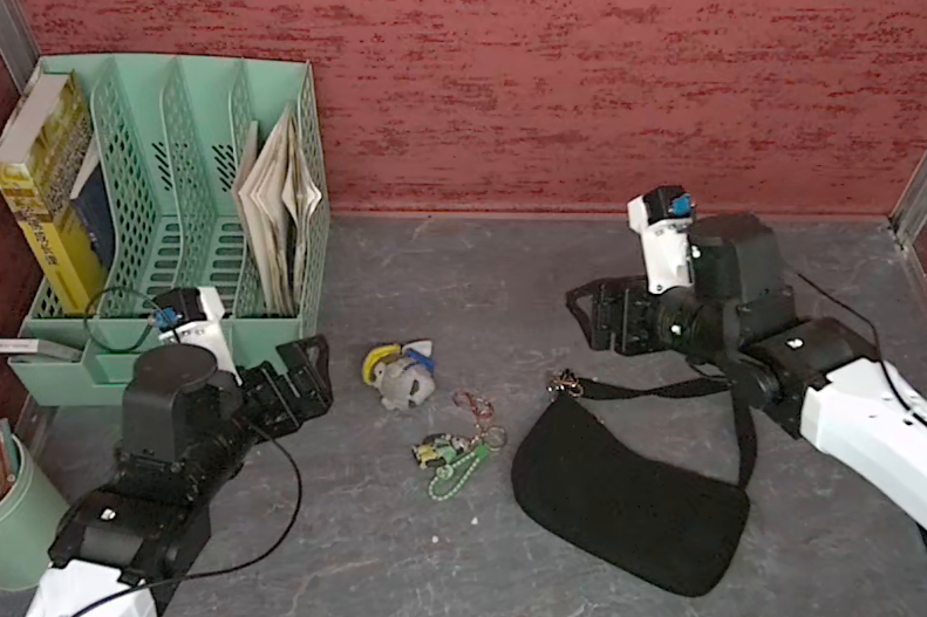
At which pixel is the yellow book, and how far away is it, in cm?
(39, 156), 93.3 cm
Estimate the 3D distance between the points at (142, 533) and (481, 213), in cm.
80.6
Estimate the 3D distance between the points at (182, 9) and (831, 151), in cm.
87.4
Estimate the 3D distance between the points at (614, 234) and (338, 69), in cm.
45.1
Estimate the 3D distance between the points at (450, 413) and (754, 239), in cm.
50.3
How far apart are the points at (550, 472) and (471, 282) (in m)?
0.302
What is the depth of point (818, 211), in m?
1.268
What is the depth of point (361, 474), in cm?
97.5
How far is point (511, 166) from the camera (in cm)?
120.3
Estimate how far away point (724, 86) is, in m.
1.100
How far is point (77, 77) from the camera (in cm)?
102.7
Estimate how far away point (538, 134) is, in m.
1.155
